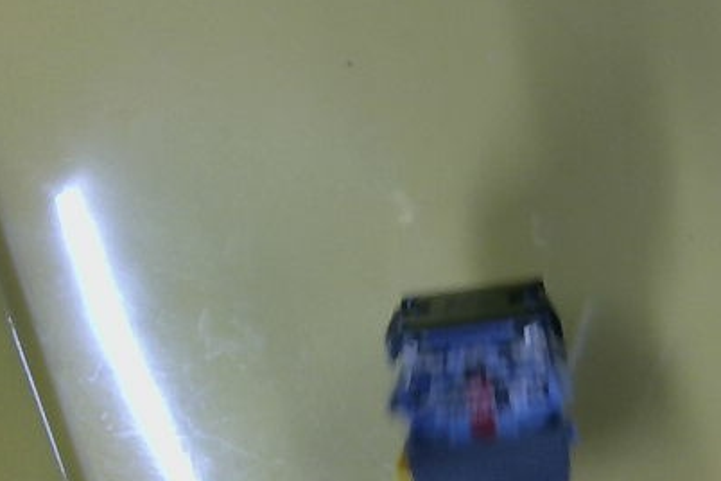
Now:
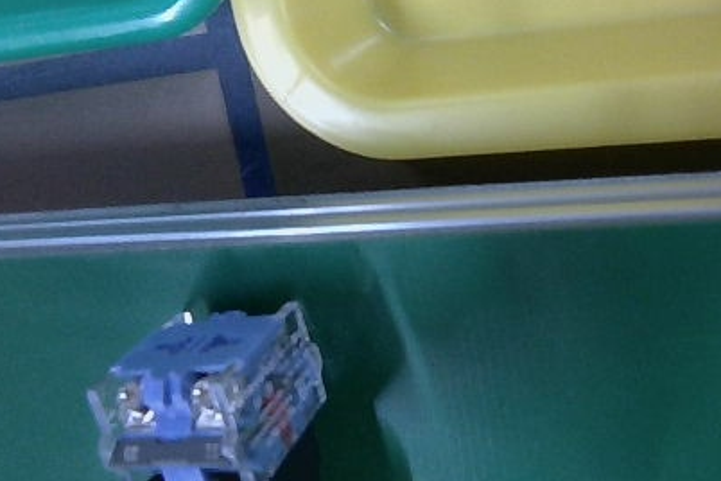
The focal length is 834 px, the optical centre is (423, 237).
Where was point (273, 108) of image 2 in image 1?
out of view
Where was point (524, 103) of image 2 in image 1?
out of view
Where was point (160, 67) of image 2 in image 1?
out of view
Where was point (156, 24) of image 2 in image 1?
out of view
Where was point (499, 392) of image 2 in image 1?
out of view
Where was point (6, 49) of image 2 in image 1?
out of view
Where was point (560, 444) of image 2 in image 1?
out of view
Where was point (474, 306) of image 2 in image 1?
out of view
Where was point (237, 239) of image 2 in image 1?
out of view
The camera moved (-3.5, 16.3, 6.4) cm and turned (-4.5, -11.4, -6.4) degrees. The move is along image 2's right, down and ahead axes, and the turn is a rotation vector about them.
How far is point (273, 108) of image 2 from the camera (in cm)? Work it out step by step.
Same point in image 1: out of view, so can't triangulate
Estimated depth ≈ 23.4 cm
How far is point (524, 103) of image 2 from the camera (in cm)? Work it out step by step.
Same point in image 1: out of view, so can't triangulate
Estimated depth ≈ 18.2 cm
